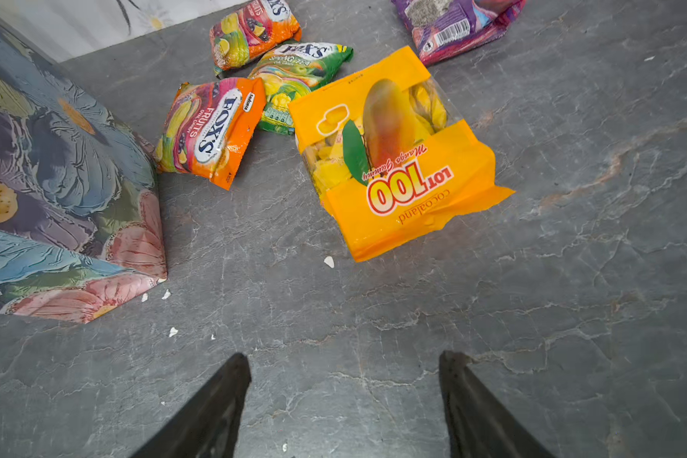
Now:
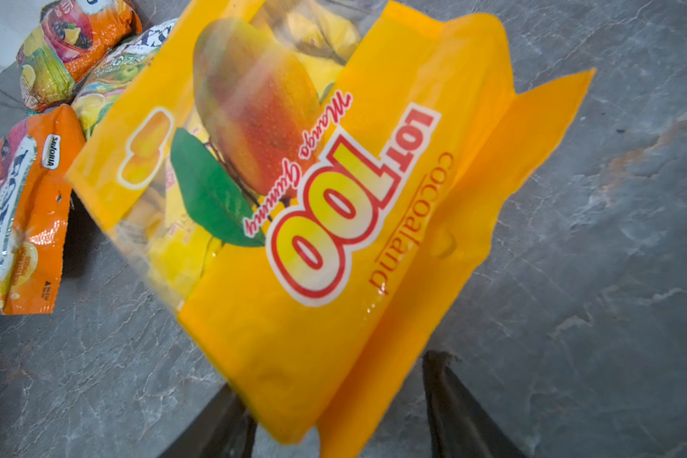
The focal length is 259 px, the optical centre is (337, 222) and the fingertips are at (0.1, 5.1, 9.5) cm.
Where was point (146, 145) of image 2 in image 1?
[332, 118]
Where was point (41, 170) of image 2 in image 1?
[241, 110]
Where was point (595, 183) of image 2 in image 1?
[536, 203]
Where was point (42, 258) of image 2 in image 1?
[230, 159]
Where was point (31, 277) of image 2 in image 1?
[224, 167]
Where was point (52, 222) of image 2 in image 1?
[240, 141]
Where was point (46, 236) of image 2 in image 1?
[235, 148]
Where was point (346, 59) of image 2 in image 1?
[433, 133]
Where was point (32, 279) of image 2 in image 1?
[224, 168]
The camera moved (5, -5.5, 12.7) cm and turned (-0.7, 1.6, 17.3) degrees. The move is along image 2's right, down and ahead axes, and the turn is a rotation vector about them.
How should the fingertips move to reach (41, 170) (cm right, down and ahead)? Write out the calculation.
In image 1: (241, 110)
Lens distortion: small
Corrected for the turn = (241, 110) rotated by (0.7, -1.6, -17.3) degrees = (202, 140)
Parallax in x = 202 − 41 = 161 px
Pixels from centre = 202 − 337 = -135 px
Depth = (focal length × move right − pixels from centre × move ahead) ÷ parallax = (259 × 5 − (-135) × 12.7) ÷ 161 = (1295 − (-1714.5)) ÷ 161 = 3009.5 ÷ 161 = 18.7 cm
Right of the camera ≈ -21.5 cm
Down from the camera ≈ -3.5 cm
From the fingertips = (right, down, depth) − fingertips = (-21.5, -3.5, 18.7) − (0.1, 5.1, 9.5) = (-21.6, -8.6, 9.2) cm
Is that point where the fingertips would close? no
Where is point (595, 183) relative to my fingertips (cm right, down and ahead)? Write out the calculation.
In image 1: (536, 203)
Lens distortion: small
Corrected for the turn = (536, 203) rotated by (0.7, -1.6, -17.3) degrees = (511, 144)
Parallax in x = 511 − 595 = -84 px
Pixels from centre = 511 − 337 = 174 px
Depth = (focal length × move right − pixels from centre × move ahead) ÷ parallax = (259 × 5 − 174 × 12.7) ÷ (-84) = (1295 − 2209.8) ÷ (-84) = -914.8 ÷ (-84) = 10.9 cm
Right of the camera = (x − centre x) × depth ÷ focal length = (595 − 337) × 10.9 ÷ 259 = 10.9 cm
Down from the camera = (y − centre y) × depth ÷ focal length = (183 − 222) × 10.9 ÷ 259 = -1.6 cm
From the fingertips = (right, down, depth) − fingertips = (10.9, -1.6, 10.9) − (0.1, 5.1, 9.5) = (10.8, -6.7, 1.4) cm
Is that point where the fingertips would close? no
